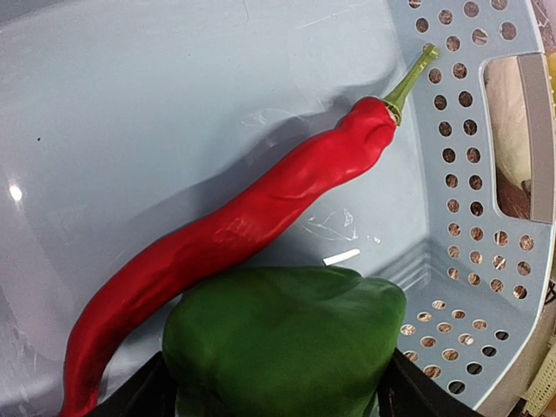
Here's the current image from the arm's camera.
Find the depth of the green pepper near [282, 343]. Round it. 7 centimetres
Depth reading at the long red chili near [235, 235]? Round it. 10 centimetres
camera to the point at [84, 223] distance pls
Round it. 9 centimetres
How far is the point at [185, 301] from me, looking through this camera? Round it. 9 centimetres
